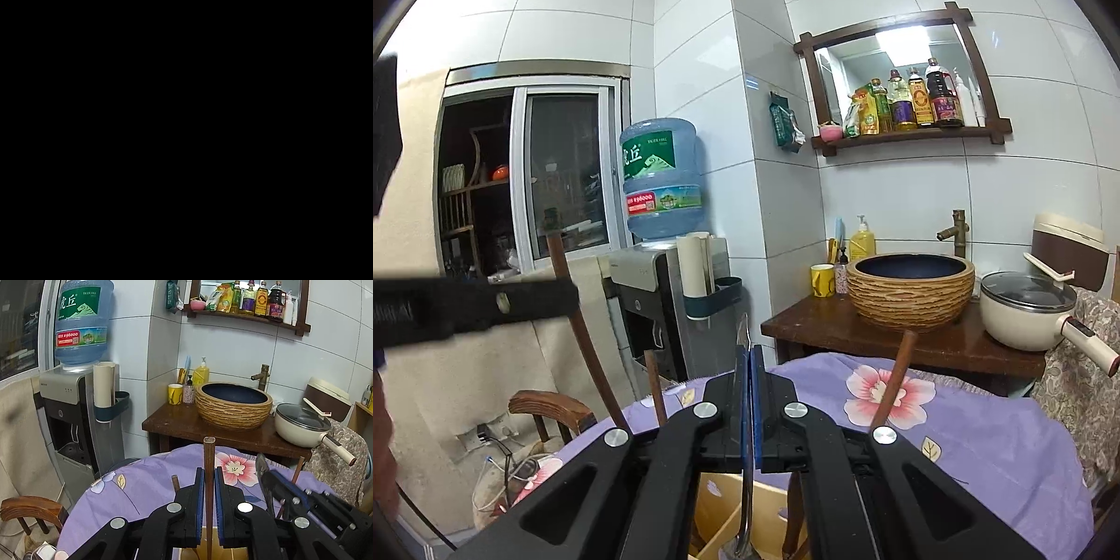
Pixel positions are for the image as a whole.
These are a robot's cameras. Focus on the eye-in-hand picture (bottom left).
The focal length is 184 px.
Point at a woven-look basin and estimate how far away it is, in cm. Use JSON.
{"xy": [233, 406], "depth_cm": 74.1}
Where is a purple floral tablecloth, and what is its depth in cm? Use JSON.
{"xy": [139, 493], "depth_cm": 43.3}
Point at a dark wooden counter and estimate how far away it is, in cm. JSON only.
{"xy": [180, 427], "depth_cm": 81.5}
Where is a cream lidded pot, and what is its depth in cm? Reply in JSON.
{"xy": [300, 424], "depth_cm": 69.5}
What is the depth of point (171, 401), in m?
1.053
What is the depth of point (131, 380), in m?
0.801
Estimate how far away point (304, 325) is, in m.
0.860
